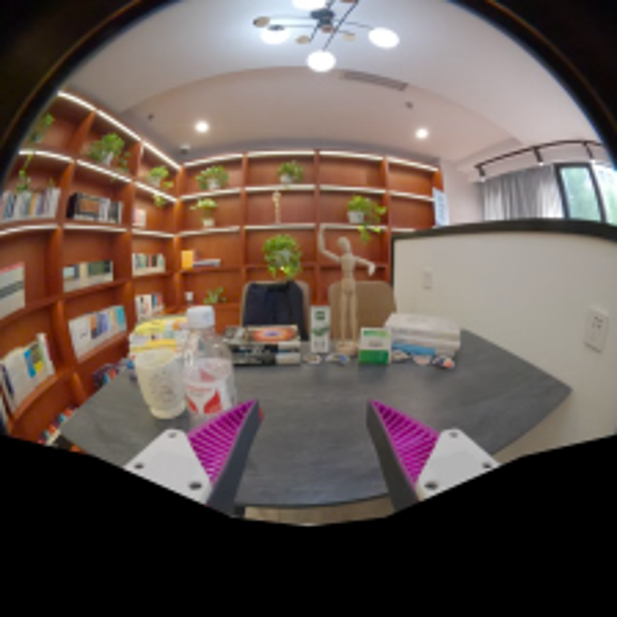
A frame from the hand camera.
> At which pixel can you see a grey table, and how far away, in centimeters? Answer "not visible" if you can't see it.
column 309, row 414, 41 cm
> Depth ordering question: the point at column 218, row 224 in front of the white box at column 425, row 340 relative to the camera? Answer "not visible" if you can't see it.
no
